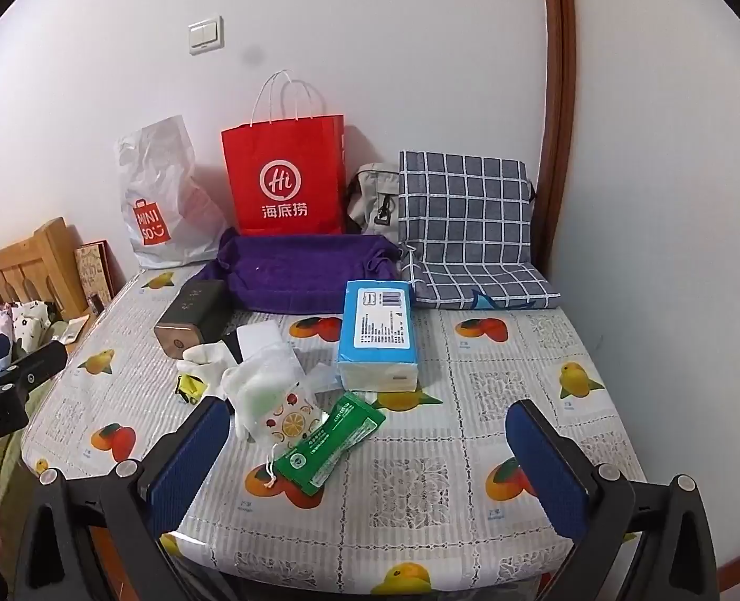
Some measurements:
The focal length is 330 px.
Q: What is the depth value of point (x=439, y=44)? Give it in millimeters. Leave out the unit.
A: 528
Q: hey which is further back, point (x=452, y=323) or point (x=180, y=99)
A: point (x=180, y=99)
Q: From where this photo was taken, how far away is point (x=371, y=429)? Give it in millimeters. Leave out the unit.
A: 331
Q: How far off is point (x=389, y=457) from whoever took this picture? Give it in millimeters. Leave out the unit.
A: 309
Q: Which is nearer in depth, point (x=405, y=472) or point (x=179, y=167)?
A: point (x=405, y=472)
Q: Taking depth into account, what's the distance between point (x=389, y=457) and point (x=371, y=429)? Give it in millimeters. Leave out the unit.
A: 37
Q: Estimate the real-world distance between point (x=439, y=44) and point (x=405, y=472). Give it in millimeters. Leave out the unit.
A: 769
